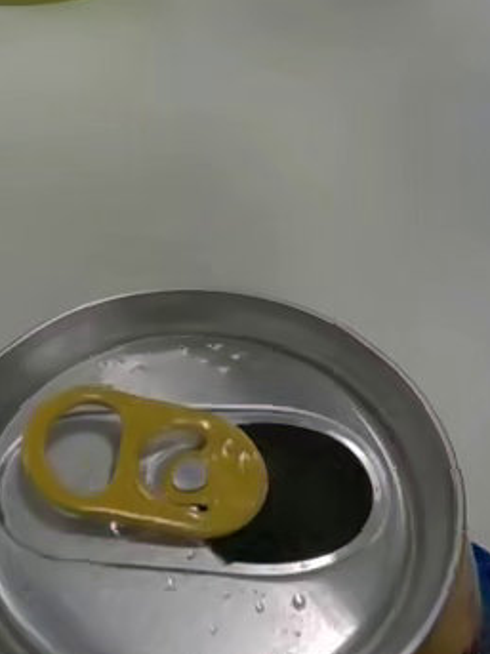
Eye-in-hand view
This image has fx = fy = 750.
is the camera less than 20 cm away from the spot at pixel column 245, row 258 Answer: no
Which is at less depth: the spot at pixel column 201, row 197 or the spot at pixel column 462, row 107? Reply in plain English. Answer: The spot at pixel column 201, row 197, it seems.
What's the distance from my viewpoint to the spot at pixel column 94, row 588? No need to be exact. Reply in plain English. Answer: Its depth is about 7 cm.
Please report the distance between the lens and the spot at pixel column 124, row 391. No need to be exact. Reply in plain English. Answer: It's 9 cm away.
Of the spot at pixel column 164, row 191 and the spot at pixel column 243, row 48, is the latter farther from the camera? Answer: yes
